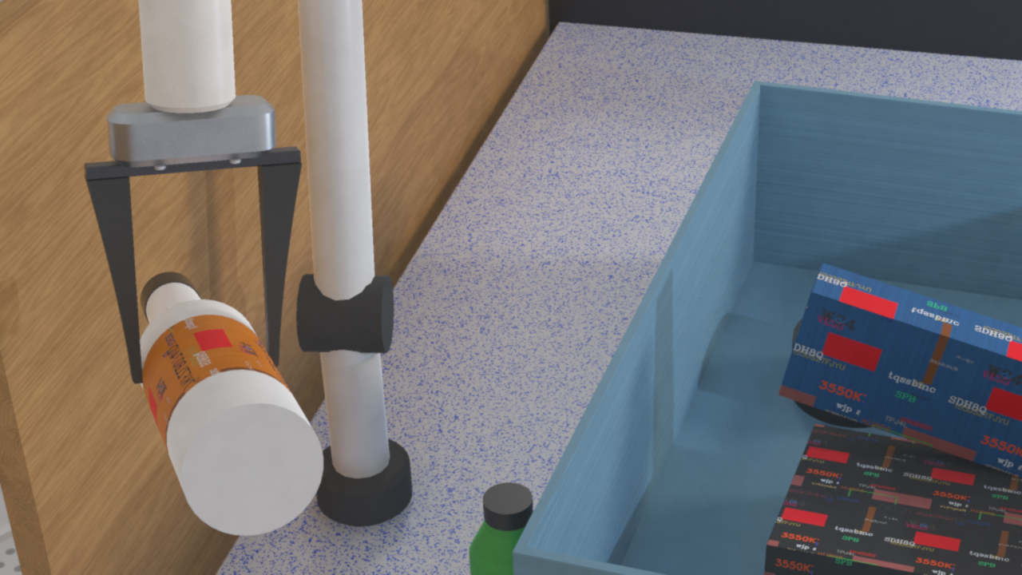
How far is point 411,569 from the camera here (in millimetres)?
1238

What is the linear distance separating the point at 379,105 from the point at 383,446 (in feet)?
1.147

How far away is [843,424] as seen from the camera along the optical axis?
1348mm

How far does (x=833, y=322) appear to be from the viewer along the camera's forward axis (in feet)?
3.867

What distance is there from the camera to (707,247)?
1.350 meters

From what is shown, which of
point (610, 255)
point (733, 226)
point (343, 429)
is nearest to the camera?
point (343, 429)

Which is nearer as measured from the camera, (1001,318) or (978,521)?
(978,521)

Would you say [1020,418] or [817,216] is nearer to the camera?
[1020,418]

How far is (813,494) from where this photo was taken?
117.7 cm

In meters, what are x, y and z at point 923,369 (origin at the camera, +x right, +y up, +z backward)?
(0.267, -0.053, -1.175)

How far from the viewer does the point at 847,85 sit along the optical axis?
1830 mm

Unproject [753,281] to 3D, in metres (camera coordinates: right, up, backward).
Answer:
(0.203, 0.005, -1.523)

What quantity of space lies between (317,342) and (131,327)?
364 millimetres

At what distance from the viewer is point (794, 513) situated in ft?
3.796

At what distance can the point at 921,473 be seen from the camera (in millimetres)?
1202

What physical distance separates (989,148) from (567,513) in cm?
54.8

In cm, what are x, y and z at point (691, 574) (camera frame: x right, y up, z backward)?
(12.1, -19.3, -121.9)

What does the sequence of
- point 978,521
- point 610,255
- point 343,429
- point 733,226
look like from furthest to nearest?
1. point 610,255
2. point 733,226
3. point 343,429
4. point 978,521

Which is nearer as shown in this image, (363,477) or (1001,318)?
(363,477)

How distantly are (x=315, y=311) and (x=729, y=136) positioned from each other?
377 millimetres

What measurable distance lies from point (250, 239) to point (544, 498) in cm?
35.0

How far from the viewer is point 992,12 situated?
184.3 centimetres

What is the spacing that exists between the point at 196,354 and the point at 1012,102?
1181mm
